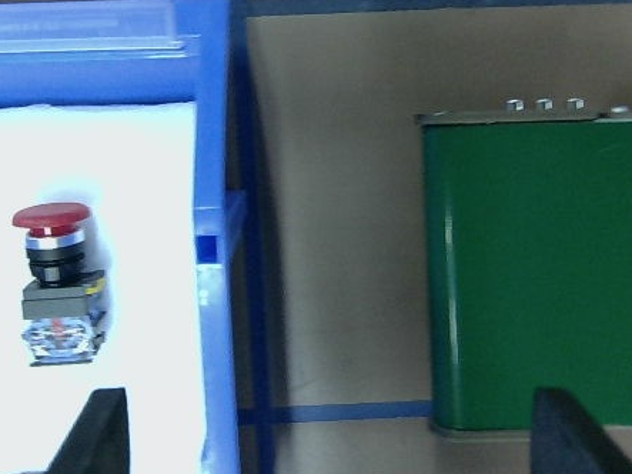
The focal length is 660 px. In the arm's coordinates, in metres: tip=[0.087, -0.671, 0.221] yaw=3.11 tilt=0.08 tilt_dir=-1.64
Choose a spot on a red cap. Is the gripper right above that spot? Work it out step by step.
Red cap: pixel (54, 219)
Going straight down, the gripper lands at: (308, 249)
Error right in the image ≈ -0.124 m
Error up in the image ≈ 0.027 m
Image right, in the arm's axes = (cos(yaw), sin(yaw)) = (cos(3.11), sin(3.11)) = (-1.000, 0.032)
Image up, in the arm's axes = (-sin(yaw), cos(yaw)) = (-0.032, -1.000)
Move = error right · image right + error up · image up = -0.124 · (-1.000, 0.032) + 0.027 · (-0.032, -1.000) = (0.123, -0.031) m
Goal = tip + move = (0.087, -0.671) + (0.123, -0.031) = (0.210, -0.702) m
Distance to move = √(0.123² + (-0.031)²) = 0.127 m
Lined up (within 0.02 m)? 0.127 ≥ 0.02, so no
